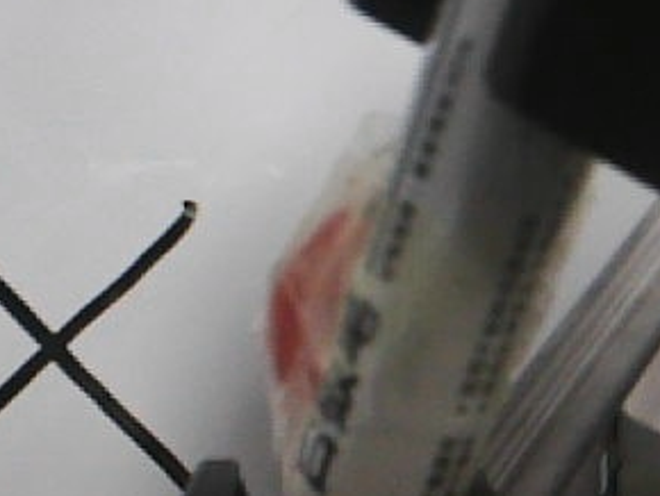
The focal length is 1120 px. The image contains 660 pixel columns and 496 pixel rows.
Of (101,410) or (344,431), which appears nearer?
(344,431)

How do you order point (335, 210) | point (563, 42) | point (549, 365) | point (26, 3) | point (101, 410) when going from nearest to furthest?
point (563, 42), point (335, 210), point (101, 410), point (26, 3), point (549, 365)

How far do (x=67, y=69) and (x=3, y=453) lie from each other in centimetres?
7.1

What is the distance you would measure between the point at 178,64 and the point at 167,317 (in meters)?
0.052

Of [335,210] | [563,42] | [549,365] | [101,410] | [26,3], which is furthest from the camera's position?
[549,365]

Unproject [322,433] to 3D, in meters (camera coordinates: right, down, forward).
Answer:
(-0.001, 0.014, 0.085)

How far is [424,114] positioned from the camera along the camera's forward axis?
0.076m

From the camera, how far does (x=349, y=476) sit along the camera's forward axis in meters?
0.084

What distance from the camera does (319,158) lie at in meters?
0.225

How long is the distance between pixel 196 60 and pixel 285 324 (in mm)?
117

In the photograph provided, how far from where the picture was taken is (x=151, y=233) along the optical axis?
203 mm

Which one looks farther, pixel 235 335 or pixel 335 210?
pixel 235 335

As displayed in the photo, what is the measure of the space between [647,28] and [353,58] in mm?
167

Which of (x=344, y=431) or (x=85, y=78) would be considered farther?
(x=85, y=78)

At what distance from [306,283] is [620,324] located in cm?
14.9

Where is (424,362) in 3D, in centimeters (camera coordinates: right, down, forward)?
(0.7, 0.8, 7.9)

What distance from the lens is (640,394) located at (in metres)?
0.455

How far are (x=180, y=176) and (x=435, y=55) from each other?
0.137 metres

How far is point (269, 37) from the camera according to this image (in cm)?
23.0

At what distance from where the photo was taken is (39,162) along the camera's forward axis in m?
0.198

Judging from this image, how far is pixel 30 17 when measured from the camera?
20.7 centimetres

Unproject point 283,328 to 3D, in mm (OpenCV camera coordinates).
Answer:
(-5, 8, 114)

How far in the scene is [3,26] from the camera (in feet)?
0.669
